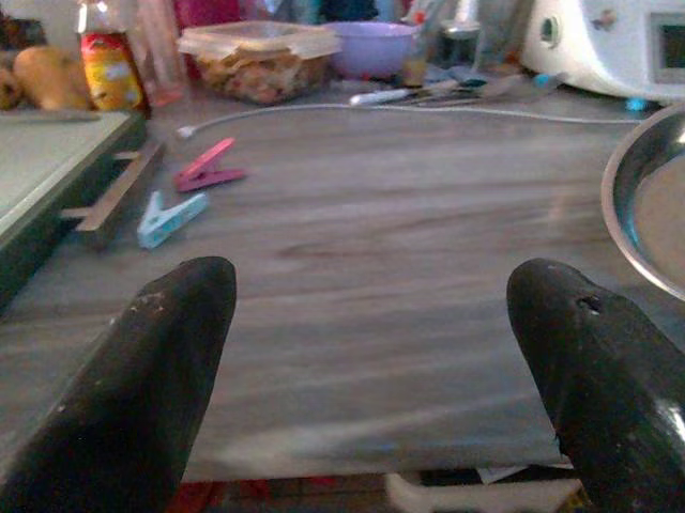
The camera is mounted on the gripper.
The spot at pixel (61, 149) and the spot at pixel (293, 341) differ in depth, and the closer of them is the spot at pixel (293, 341).
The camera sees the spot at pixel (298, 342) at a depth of 183 millimeters.
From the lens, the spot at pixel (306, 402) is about 160 millimeters away.
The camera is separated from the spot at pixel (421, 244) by 244 millimeters.
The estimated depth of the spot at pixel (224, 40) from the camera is 439 millimeters.
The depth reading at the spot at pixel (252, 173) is 318 millimeters.
